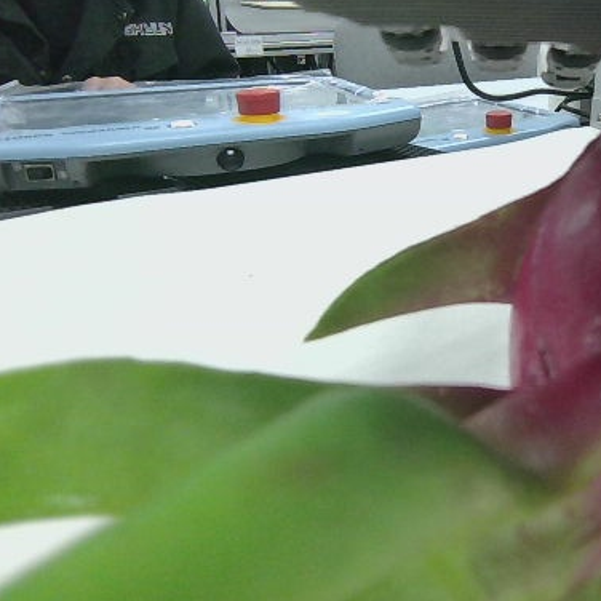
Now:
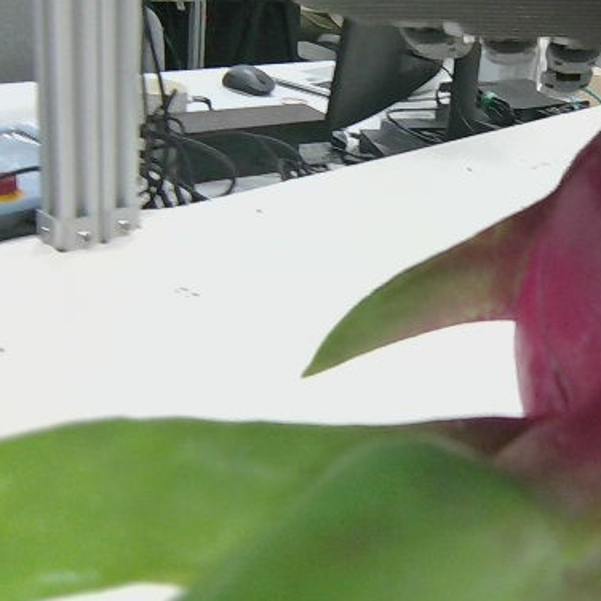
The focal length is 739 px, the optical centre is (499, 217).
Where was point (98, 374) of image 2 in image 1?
out of view
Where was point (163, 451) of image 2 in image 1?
moved
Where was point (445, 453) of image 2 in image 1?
on the gripper
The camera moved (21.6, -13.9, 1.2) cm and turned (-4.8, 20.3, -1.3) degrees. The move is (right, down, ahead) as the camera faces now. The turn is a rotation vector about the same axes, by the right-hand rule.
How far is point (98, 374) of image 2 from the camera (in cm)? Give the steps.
Same point in image 1: out of view, so can't triangulate
Estimated depth ≈ 43.6 cm
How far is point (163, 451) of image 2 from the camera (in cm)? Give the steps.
Same point in image 1: it moved, so can't triangulate
Estimated depth ≈ 9.0 cm
